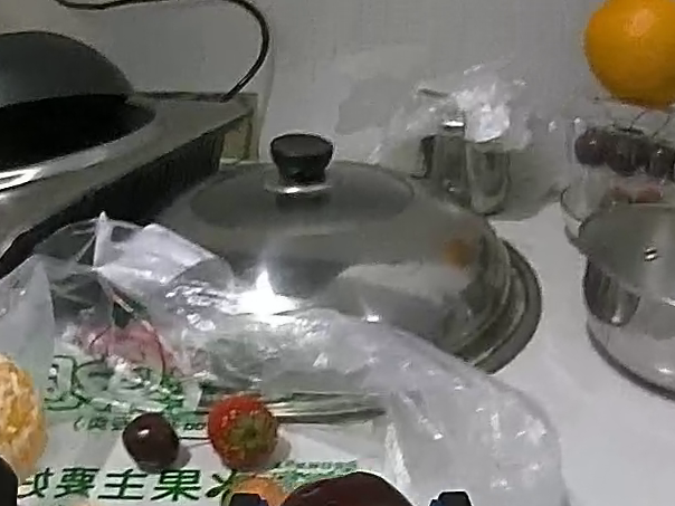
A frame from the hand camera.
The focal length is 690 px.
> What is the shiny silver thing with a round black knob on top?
It is a domed metal lid, like the kind used to cover a large pan.
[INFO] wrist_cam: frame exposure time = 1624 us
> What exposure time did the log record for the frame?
The log recorded an exposure time of 1624 us.
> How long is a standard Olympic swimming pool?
A standard Olympic swimming pool is 50 metres long.
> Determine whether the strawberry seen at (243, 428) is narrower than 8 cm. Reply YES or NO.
YES
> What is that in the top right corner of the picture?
It is a round orange fruit that looks like an orange.
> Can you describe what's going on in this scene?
This looks like a kitchen counter with shiny metal cookware and a crumpled clear plastic bag with green printing. Several pieces of fruit are scattered around, and a white wall is behind everything.
